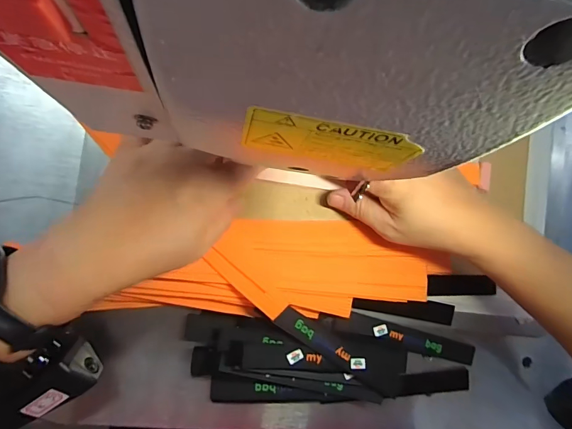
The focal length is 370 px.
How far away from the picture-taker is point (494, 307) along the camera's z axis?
0.338m

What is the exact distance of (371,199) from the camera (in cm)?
29.1

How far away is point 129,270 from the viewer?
0.731ft

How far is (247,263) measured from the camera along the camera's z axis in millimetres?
288

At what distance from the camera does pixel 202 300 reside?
0.292m

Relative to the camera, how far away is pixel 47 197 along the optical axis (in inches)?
11.28

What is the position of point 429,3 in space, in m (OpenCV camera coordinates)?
(0.027, -0.039, 0.068)

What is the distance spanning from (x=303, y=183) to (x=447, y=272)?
153 mm

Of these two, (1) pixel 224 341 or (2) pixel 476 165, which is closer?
(1) pixel 224 341

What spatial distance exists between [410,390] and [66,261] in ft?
0.922

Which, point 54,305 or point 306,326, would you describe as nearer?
point 54,305

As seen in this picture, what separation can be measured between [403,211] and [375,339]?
0.117m

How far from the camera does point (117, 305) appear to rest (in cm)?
28.1

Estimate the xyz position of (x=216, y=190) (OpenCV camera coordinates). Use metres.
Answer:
(-0.048, -0.016, 0.256)

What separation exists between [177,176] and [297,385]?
19.0 cm

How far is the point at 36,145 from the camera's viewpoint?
28.8 cm

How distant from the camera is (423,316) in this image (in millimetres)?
332

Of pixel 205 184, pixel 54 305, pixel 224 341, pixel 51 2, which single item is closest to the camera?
pixel 51 2

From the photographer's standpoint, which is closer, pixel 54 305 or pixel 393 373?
pixel 54 305

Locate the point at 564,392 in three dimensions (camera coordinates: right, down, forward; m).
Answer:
(0.234, 0.150, 0.310)

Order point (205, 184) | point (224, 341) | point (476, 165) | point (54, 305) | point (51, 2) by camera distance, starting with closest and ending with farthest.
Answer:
point (51, 2), point (54, 305), point (205, 184), point (224, 341), point (476, 165)

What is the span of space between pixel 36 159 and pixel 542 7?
327 millimetres

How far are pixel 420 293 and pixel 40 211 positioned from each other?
1.035 feet
